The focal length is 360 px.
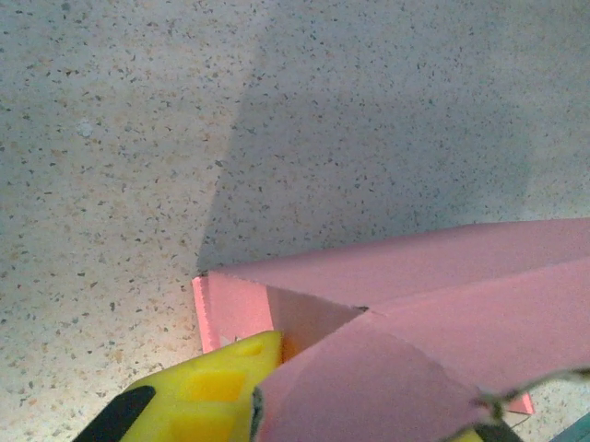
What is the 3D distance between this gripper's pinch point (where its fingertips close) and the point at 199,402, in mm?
38

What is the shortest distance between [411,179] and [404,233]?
4.4 centimetres

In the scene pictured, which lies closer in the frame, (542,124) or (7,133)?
(7,133)

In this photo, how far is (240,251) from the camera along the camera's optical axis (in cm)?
21.2

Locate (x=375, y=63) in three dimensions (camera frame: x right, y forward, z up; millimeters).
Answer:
(63, 280, 123)

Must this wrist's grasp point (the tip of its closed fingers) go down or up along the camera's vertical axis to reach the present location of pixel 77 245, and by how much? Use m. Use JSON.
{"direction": "up", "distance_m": 0.022}

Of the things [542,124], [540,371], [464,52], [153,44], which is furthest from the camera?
[542,124]

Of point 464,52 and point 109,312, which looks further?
point 464,52

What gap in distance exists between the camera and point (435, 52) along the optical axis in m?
0.310

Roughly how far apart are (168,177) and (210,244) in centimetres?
4.5

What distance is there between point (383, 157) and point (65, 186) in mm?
203

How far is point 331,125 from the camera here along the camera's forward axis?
0.830ft

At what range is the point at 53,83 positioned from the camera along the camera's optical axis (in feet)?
0.614

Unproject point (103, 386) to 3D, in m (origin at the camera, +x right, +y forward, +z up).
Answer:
(-0.093, 0.173, -0.081)

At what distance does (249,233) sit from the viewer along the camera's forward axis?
0.216m

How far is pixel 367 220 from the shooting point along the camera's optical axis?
25.1 centimetres

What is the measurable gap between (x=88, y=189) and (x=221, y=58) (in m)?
0.114

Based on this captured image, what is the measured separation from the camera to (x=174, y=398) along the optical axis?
0.061 metres

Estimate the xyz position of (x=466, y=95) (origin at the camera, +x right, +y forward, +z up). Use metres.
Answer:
(0.152, 0.316, 0.111)

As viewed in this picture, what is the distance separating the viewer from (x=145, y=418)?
0.179ft

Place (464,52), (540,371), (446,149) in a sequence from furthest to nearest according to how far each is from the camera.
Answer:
(464,52), (446,149), (540,371)

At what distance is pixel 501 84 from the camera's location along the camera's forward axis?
13.40 inches

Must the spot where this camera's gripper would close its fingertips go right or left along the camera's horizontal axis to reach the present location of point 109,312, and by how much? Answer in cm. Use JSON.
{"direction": "left", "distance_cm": 9.5}

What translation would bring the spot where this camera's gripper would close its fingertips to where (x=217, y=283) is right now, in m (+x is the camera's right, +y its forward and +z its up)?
(-0.039, 0.083, 0.004)

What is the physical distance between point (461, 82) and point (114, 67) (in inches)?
10.94

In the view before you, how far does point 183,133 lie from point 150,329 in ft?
0.365

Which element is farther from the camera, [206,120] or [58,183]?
[206,120]
